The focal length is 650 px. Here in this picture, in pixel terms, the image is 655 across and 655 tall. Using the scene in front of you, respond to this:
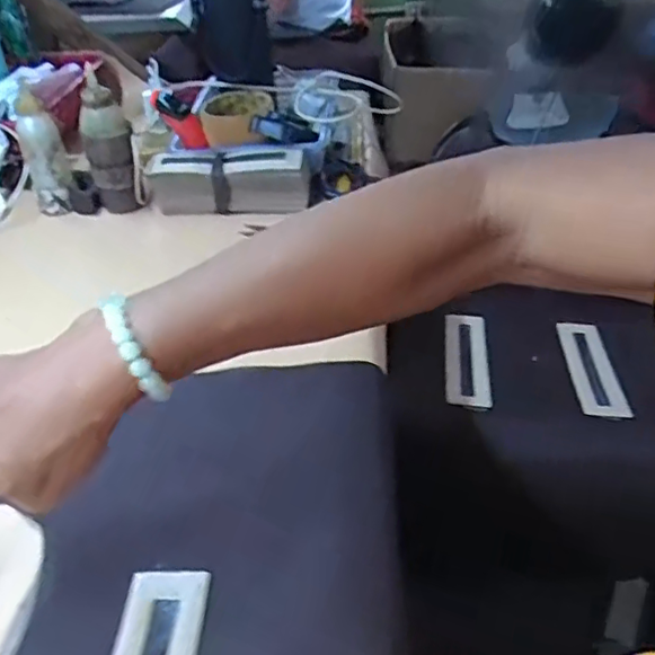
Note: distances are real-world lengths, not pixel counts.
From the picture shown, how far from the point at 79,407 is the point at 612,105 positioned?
33.25 inches

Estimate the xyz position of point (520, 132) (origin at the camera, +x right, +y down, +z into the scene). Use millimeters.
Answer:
(272, -275, 908)

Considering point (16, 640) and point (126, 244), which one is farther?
point (126, 244)

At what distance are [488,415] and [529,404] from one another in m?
0.040

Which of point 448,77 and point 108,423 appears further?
point 448,77

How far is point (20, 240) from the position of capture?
0.675 m

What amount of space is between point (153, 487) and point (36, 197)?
453mm

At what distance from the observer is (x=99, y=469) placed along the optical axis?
0.400 m

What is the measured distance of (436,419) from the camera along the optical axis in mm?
632

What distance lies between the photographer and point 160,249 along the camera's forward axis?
649 millimetres

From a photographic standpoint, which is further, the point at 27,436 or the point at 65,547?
the point at 65,547

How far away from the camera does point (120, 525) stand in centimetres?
38.9

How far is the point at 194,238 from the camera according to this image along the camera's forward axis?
2.161 ft

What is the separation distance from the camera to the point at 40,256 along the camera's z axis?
65.3 centimetres

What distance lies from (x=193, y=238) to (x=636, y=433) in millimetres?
464

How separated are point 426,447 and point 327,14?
5.221 ft

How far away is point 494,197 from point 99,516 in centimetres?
28.6

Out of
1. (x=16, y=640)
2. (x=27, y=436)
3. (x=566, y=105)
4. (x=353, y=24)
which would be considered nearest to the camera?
(x=27, y=436)

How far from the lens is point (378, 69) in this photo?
1722 mm

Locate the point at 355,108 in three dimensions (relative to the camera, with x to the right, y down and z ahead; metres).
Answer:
(0.035, -0.271, 0.800)

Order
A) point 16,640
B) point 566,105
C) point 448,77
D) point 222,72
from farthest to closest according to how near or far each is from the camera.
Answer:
1. point 448,77
2. point 566,105
3. point 222,72
4. point 16,640

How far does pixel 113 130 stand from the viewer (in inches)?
25.11

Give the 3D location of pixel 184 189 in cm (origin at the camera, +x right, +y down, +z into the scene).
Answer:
(-14.9, -14.4, 68.2)
